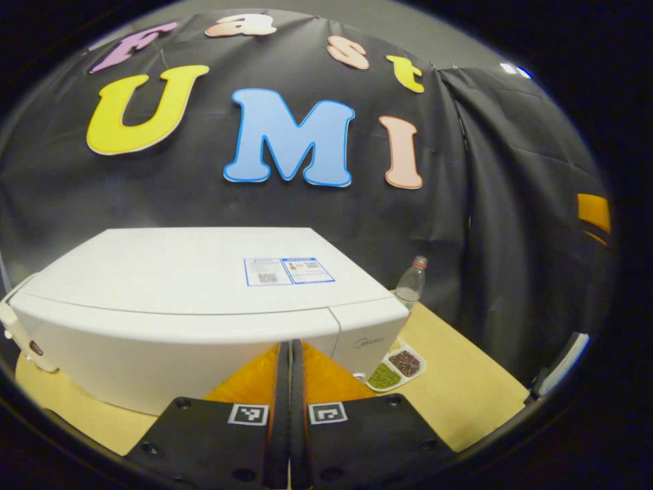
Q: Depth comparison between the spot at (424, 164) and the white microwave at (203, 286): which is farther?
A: The spot at (424, 164).
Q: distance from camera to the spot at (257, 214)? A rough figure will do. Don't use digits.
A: Five hundred thirty-seven millimetres.
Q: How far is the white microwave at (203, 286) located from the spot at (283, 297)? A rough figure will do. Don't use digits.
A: Seventy-six millimetres.
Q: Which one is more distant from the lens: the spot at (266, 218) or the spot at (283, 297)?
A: The spot at (266, 218).
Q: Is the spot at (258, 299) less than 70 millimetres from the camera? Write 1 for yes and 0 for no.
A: 0
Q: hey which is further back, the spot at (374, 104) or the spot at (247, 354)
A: The spot at (374, 104).
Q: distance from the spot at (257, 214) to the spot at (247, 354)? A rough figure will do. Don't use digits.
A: Four hundred sixty millimetres.
